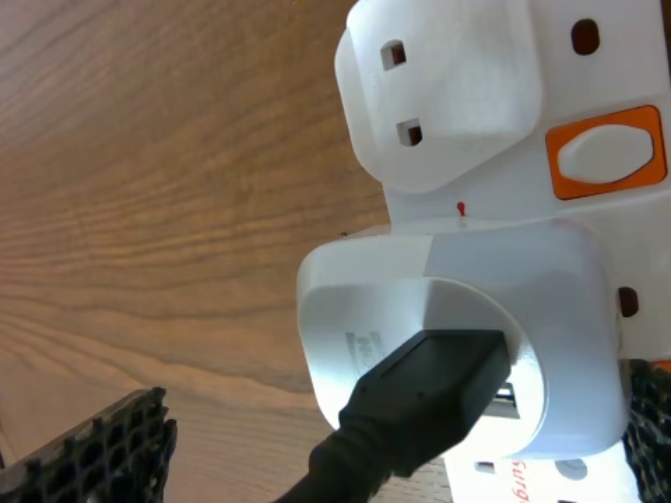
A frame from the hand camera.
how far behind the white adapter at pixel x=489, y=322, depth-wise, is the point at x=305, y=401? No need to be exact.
13 cm
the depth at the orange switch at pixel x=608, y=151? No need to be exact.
9 cm
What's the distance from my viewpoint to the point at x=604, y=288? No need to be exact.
7 cm
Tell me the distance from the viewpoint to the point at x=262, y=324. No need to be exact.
20 cm
